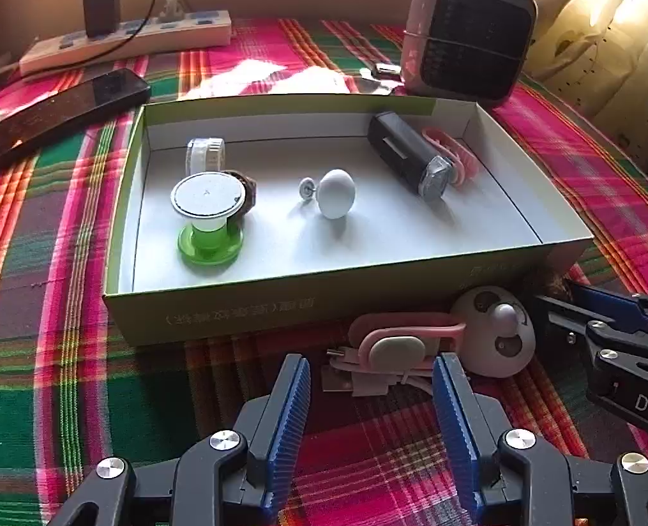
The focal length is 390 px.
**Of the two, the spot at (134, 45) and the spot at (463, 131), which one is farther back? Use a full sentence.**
Between the spot at (134, 45) and the spot at (463, 131), the object deeper in the scene is the spot at (134, 45).

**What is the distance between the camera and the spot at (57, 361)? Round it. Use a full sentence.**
The camera sees the spot at (57, 361) at a depth of 14 centimeters.

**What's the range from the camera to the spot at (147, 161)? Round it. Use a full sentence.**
The spot at (147, 161) lies at roughly 22 centimeters from the camera.

